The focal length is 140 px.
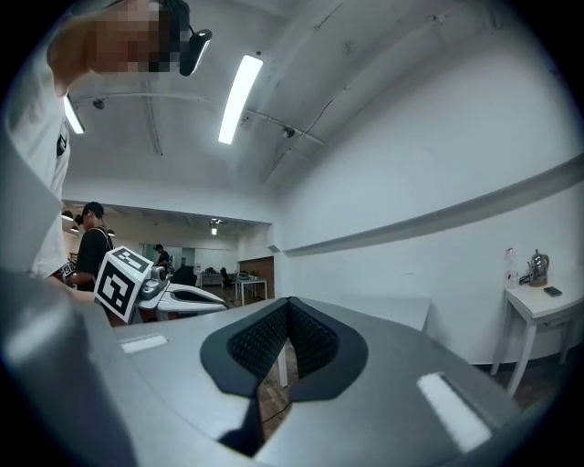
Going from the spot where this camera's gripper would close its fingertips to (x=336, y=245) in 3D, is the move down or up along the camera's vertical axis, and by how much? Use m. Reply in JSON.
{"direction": "down", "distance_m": 0.162}

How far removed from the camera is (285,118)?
1719 mm

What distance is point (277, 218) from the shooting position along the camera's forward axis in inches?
130.08

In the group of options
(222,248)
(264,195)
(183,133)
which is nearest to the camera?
(183,133)

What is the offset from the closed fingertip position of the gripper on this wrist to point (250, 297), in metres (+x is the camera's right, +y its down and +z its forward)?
(-1.539, 2.396, 4.552)

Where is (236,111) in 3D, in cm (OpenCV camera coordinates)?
(-64.3, -138.2, 122.4)

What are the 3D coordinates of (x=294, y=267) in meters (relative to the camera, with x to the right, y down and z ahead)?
(0.037, 0.781, 2.892)

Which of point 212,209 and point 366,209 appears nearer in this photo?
point 366,209

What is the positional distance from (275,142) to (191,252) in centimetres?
575.1

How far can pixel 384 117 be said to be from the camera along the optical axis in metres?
1.170

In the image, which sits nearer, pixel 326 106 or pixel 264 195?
pixel 326 106

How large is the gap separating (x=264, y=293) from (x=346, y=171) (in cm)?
415.7

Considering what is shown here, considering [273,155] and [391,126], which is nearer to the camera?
[391,126]

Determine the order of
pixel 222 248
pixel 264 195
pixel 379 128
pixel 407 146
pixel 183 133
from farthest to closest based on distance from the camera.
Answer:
pixel 222 248 > pixel 264 195 > pixel 183 133 > pixel 379 128 > pixel 407 146

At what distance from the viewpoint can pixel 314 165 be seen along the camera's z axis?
2323 mm

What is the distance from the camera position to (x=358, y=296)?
1.548 metres

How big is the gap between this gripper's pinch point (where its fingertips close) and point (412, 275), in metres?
1.548

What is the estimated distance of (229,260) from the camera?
5940 mm

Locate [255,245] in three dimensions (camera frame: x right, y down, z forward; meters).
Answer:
(-1.440, 0.557, 5.160)

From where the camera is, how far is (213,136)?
1.993 meters

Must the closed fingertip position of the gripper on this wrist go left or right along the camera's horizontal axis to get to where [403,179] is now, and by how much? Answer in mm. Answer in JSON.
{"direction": "right", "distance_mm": 1077}

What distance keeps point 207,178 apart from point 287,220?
199.6cm

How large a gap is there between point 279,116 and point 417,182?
196.8 cm

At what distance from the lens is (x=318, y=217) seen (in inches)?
83.70

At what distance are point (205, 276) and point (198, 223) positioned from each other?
246.3 cm

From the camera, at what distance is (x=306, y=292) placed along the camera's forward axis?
2464 millimetres

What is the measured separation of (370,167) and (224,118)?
1828 millimetres
